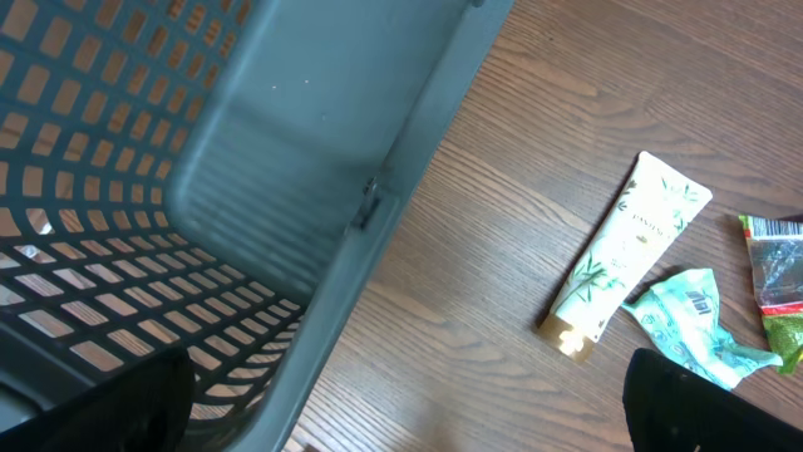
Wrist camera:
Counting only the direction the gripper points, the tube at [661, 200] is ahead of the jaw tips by 0.292 metres.
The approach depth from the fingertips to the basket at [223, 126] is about 0.396 metres.
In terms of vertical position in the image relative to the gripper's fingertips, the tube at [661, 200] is further up.
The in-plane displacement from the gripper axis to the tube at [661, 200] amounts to 0.249 metres right and 0.076 metres down.
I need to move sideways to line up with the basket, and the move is 0.206 metres left.
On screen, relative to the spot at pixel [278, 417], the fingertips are higher.
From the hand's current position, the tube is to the right.
